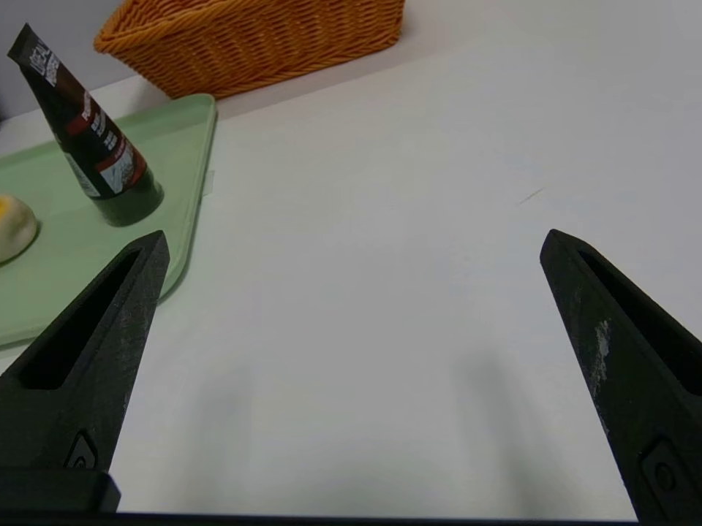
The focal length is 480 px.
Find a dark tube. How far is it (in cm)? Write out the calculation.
Location: (121, 188)
Edge pixels: (58, 142), (100, 108)
Apparent size = √((100 - 58)² + (142 - 108)²) = 54 px
Actual size ≈ 3.4 cm
Distance = focal length · actual size / apparent size = 480 · 3.4 / 54 = 30.2 cm
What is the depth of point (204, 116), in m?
0.429
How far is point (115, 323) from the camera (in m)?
0.087
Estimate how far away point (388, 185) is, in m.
0.287
